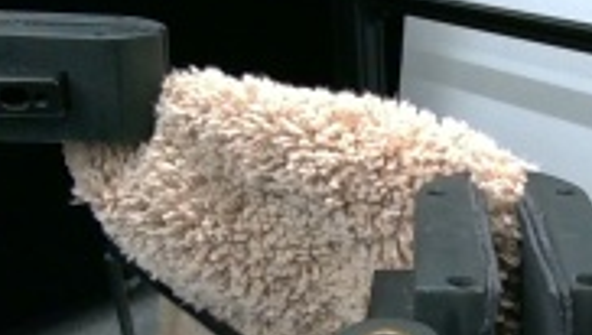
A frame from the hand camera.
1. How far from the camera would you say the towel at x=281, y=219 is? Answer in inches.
The camera is 5.9 in from the towel at x=281, y=219.
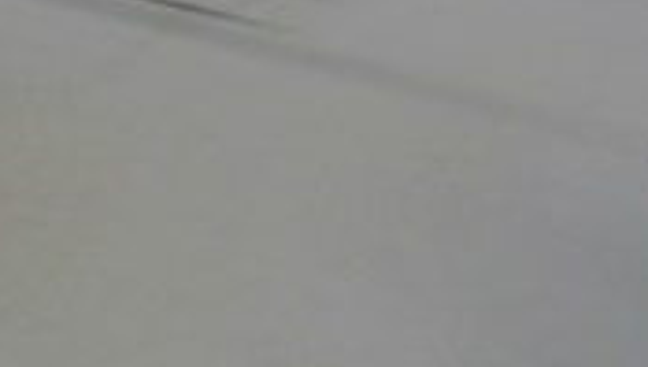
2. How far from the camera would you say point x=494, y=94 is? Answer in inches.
The camera is 8.9 in from point x=494, y=94.
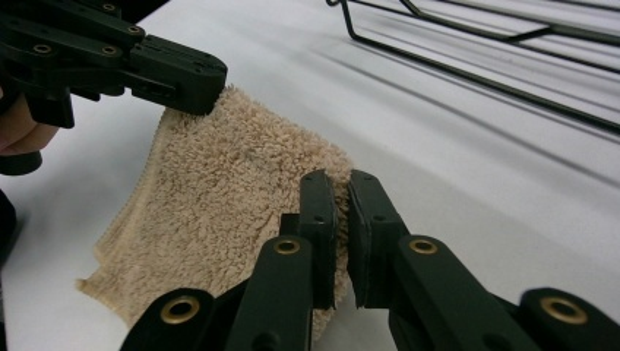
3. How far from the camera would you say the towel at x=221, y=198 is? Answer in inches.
The camera is 5.7 in from the towel at x=221, y=198.
